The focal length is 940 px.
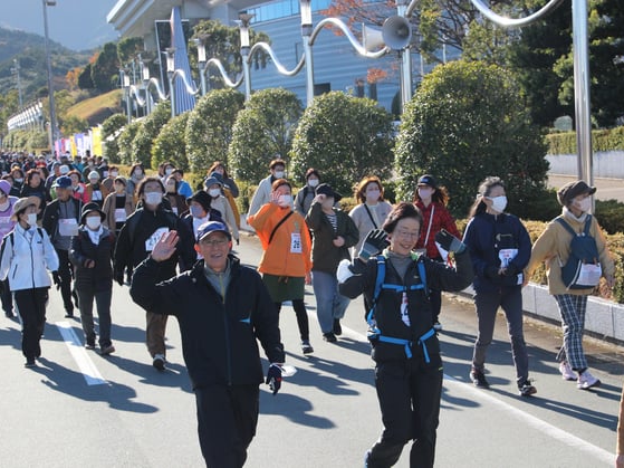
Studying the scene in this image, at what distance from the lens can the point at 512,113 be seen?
46.8 ft

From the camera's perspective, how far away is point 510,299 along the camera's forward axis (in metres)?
7.54

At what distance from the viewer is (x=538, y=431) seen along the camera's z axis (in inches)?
256

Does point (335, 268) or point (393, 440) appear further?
point (335, 268)

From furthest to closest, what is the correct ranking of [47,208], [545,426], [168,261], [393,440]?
[47,208] > [168,261] > [545,426] > [393,440]

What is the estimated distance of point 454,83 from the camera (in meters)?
14.1

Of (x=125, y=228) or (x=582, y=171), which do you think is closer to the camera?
(x=125, y=228)

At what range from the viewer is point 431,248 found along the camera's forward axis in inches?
392

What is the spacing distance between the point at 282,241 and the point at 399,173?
561 centimetres

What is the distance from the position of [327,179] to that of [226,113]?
13.0m

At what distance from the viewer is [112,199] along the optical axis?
1402 centimetres

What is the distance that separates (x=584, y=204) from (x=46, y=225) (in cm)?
744

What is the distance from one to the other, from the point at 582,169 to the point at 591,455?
6202mm

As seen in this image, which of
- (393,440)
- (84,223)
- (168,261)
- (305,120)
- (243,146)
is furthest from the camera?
(243,146)

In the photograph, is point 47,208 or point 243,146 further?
point 243,146

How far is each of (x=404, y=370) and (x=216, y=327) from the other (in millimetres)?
1023

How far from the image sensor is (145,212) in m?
8.85

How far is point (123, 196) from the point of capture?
562 inches

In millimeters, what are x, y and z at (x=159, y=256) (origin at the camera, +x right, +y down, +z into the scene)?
(-773, 113, 4758)

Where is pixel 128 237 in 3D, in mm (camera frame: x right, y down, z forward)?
(-1722, 31, 8863)

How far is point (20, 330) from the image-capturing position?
38.4ft

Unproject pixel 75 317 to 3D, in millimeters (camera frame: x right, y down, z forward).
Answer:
(-3061, 1083, 12195)

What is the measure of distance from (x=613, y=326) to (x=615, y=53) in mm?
19653
